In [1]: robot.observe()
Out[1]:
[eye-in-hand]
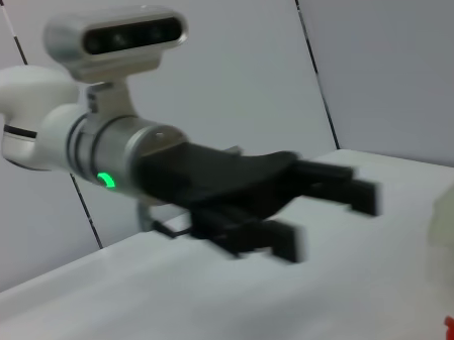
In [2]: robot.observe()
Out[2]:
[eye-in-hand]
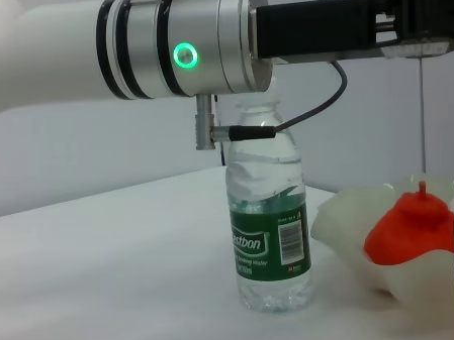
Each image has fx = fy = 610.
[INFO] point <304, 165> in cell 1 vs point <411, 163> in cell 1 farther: Point <411, 163> in cell 1.
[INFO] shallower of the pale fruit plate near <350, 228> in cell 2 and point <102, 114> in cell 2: The pale fruit plate near <350, 228> in cell 2.
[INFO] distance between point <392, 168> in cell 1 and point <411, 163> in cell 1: 3 cm.
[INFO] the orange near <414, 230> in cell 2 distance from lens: 47 cm.
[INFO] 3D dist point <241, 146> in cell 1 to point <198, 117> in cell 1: 8 cm.
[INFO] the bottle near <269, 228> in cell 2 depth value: 45 cm.
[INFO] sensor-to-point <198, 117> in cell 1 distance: 91 cm.
